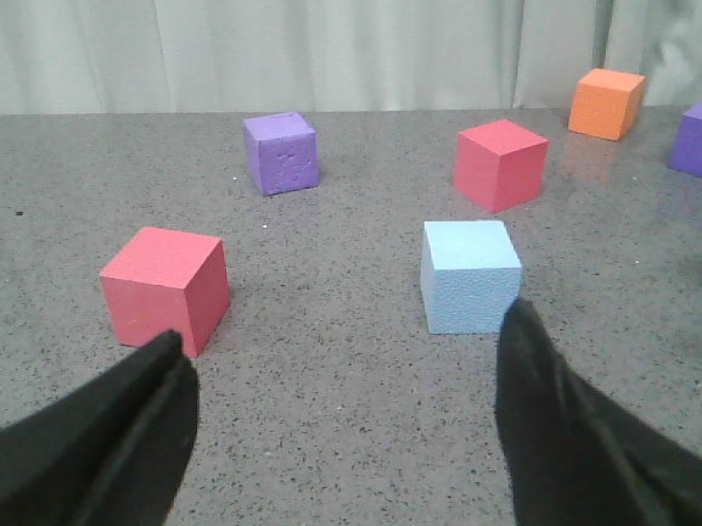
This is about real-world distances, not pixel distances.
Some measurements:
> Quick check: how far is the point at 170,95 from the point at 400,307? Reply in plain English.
About 0.475 meters, straight-line.
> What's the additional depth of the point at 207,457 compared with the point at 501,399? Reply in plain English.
The point at 207,457 is 0.238 meters farther back.
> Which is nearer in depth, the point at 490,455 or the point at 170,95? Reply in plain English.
The closer one is the point at 490,455.
